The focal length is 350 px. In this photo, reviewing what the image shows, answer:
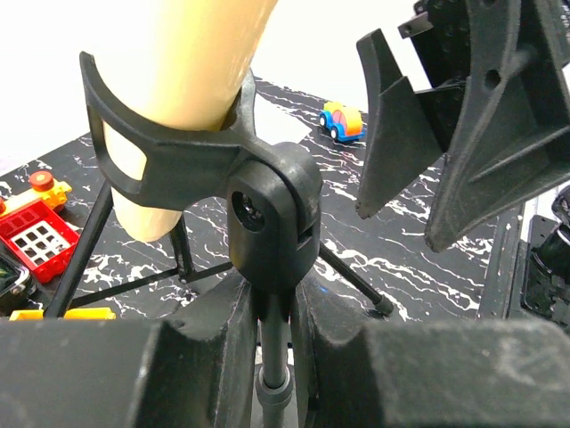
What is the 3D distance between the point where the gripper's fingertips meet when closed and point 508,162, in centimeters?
11.9

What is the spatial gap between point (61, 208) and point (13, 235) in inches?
2.83

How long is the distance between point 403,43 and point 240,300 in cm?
74.3

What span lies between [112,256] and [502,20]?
0.460m

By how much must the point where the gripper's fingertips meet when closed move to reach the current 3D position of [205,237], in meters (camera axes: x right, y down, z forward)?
(-0.100, 0.011, 0.338)

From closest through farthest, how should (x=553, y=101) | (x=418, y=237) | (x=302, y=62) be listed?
(x=553, y=101)
(x=418, y=237)
(x=302, y=62)

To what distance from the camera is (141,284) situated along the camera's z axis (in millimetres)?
357

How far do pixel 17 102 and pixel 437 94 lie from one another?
0.609 meters

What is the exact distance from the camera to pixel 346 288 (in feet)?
1.452

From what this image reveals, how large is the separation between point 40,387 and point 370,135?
9.12 inches

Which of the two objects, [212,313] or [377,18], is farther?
[377,18]

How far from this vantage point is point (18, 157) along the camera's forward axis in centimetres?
56.5

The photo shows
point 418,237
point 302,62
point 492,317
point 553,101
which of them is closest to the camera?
point 553,101

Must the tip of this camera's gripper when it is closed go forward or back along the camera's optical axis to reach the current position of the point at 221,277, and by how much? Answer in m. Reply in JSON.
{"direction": "forward", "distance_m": 0.292}

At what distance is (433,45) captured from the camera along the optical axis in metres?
0.214

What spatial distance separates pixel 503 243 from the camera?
0.518 metres

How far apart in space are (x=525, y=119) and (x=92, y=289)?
1.466ft

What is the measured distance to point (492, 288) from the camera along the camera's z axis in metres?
0.458

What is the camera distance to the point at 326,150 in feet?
2.157

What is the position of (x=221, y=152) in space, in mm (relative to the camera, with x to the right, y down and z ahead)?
(-14, -15, 83)

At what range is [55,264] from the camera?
41.6cm

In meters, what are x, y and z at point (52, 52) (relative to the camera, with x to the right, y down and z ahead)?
(-0.365, -0.265, 0.556)

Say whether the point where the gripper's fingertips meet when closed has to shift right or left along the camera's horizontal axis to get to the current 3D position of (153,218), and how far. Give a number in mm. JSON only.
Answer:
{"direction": "left", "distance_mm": 39}

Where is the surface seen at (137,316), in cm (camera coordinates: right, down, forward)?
(-16.1, 11.4, 39.8)

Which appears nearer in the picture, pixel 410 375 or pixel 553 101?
pixel 410 375

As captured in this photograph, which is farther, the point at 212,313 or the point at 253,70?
the point at 253,70

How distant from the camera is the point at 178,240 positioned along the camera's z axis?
0.362m
